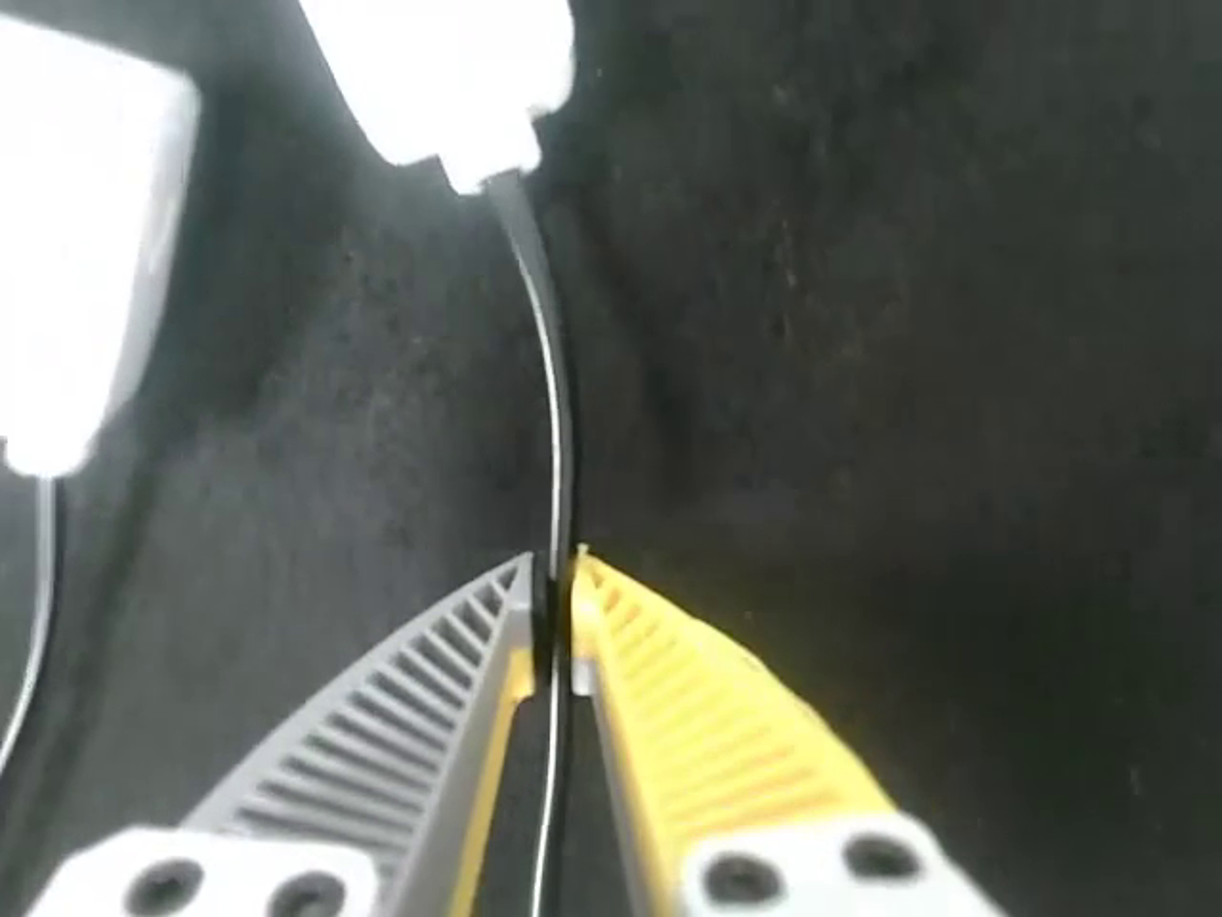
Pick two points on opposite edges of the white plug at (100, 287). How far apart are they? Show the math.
Real size ~ 4.8 cm
Endpoints: (100, 46), (100, 428)
Size in the image = 428 - 46 = 382 px
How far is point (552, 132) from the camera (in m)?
0.12
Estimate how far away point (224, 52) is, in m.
0.12
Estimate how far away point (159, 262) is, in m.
0.11
